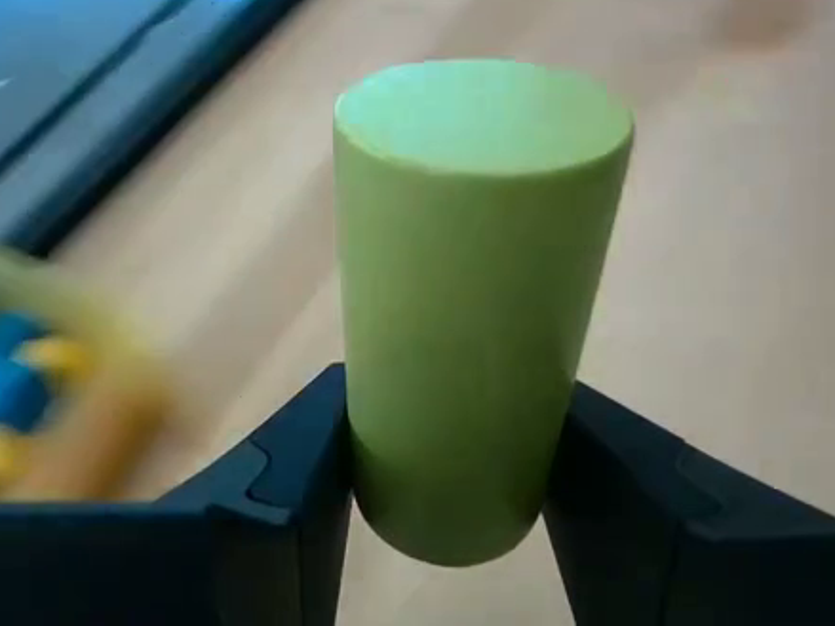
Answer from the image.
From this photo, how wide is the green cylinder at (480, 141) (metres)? 0.027 metres.
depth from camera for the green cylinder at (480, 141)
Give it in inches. 2.3 inches.
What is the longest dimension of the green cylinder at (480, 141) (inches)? 2.6 inches.
